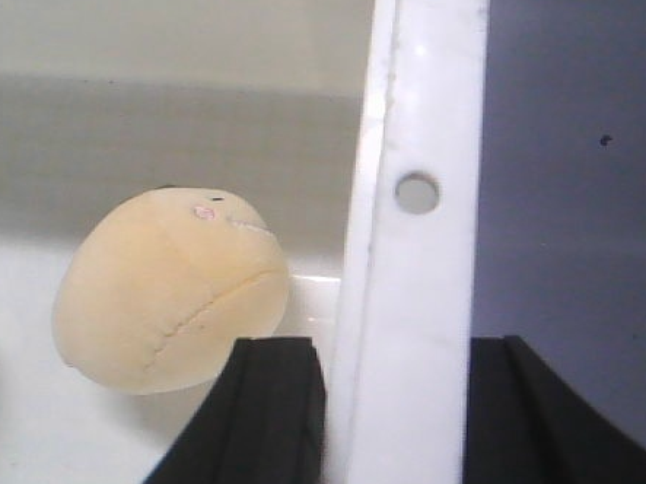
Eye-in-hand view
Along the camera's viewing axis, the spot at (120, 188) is thirty-six centimetres out.
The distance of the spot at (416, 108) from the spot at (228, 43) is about twenty-two centimetres.
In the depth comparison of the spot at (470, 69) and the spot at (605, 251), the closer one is the spot at (470, 69).
